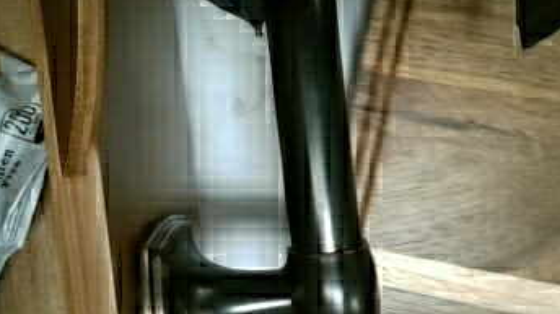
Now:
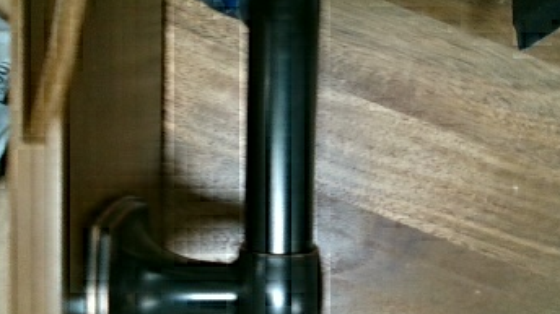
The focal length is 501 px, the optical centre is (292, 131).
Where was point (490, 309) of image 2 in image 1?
out of view
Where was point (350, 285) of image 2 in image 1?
out of view
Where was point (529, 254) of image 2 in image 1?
out of view
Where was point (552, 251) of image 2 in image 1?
out of view
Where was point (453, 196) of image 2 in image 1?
out of view
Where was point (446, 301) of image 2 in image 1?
out of view
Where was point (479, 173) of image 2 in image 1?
out of view
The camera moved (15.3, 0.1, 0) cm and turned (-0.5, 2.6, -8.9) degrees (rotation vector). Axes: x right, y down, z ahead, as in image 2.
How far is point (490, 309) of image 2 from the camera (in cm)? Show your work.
In image 1: out of view, so can't triangulate
Depth ≈ 22.2 cm
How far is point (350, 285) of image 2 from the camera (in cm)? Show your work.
In image 1: out of view, so can't triangulate
Depth ≈ 21.9 cm
